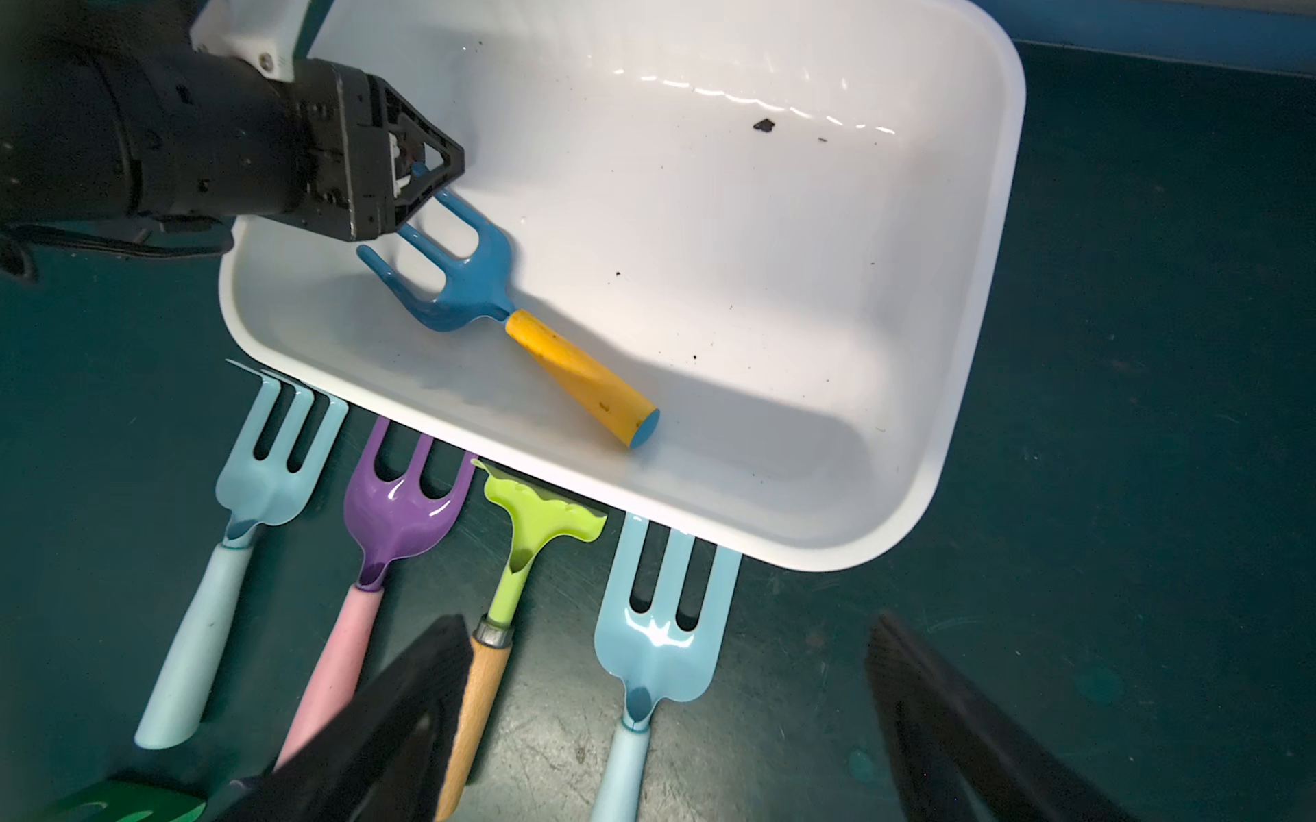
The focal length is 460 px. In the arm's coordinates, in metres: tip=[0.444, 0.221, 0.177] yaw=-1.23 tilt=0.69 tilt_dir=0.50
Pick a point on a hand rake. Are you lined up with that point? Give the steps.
Hand rake: pixel (478, 278)
Where the gripper would land if it went straight down: (696, 562)
Offset right in the image ≈ -0.129 m
Offset up in the image ≈ 0.153 m
Image right, in the arm's axes = (cos(yaw), sin(yaw)) = (cos(-1.23), sin(-1.23)) = (0.334, -0.942)
Image up, in the arm's axes = (-sin(yaw), cos(yaw)) = (0.942, 0.334)
Move = offset right * image right + offset up * image up = -0.129 * (0.334, -0.942) + 0.153 * (0.942, 0.334) = (0.101, 0.173) m
Target = tip + move = (0.444, 0.221) + (0.101, 0.173) = (0.545, 0.394) m
Distance to move = sqrt(0.101^2 + 0.173^2) = 0.200 m
Lined up (within 0.02 m)? 0.200 >= 0.02, so no
